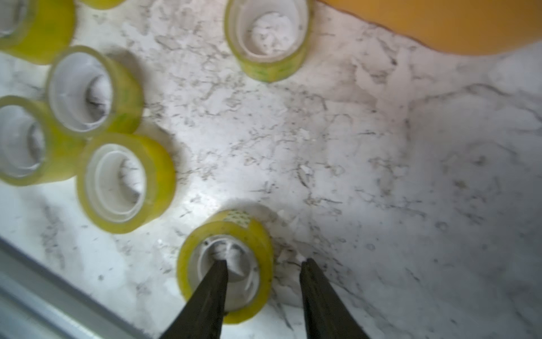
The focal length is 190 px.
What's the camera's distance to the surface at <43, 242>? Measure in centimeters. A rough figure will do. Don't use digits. Twelve centimetres
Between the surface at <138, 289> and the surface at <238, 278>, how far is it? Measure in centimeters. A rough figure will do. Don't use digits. Six centimetres
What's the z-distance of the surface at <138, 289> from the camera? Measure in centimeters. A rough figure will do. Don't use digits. Twelve centimetres
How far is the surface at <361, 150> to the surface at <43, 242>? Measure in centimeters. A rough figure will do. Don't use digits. Twenty centimetres
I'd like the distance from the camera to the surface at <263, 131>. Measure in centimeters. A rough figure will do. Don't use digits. Ten centimetres
